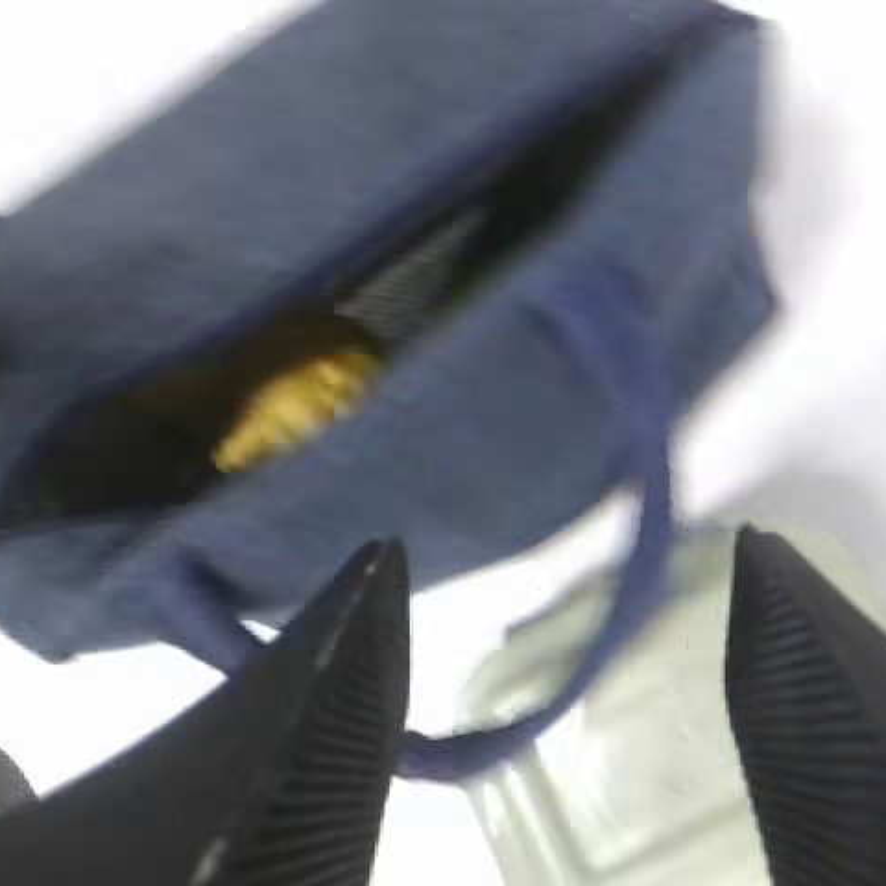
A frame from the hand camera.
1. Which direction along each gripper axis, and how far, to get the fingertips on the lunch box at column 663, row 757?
Right by 1.2 inches, down by 5.6 inches, forward by 4.4 inches.
